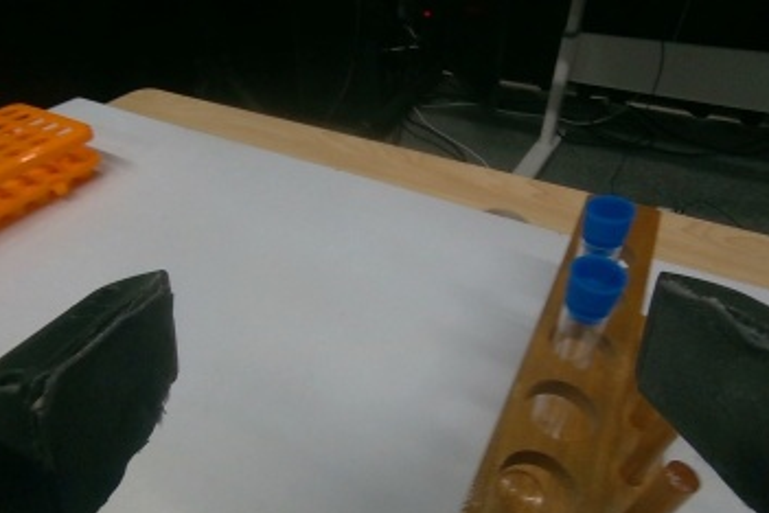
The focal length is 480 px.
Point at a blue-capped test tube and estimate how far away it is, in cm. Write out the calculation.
Location: (597, 281)
Edge pixels: (565, 300), (607, 319)
Apparent size = √((607 - 565)² + (319 - 300)²) = 46 px
Actual size ≈ 1.4 cm
Distance = focal length · actual size / apparent size = 480 · 1.4 / 46 = 14.6 cm
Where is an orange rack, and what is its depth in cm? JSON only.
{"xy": [1, 163], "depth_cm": 38.3}
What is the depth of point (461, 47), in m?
1.84
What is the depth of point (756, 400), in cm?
6.5
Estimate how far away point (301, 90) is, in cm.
160.0
